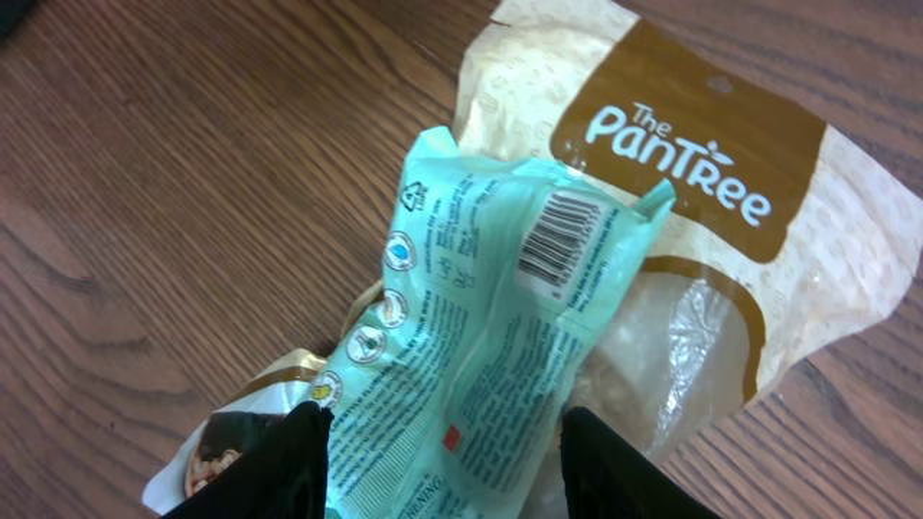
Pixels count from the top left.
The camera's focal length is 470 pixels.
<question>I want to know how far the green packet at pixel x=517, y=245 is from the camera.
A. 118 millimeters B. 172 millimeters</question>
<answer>A. 118 millimeters</answer>
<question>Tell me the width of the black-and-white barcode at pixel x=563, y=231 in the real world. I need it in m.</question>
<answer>0.013 meters</answer>
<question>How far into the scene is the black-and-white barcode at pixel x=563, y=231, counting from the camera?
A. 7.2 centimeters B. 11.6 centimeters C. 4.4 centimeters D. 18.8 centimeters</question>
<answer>B. 11.6 centimeters</answer>
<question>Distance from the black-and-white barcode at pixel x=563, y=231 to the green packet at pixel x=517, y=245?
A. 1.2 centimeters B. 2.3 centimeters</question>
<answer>A. 1.2 centimeters</answer>
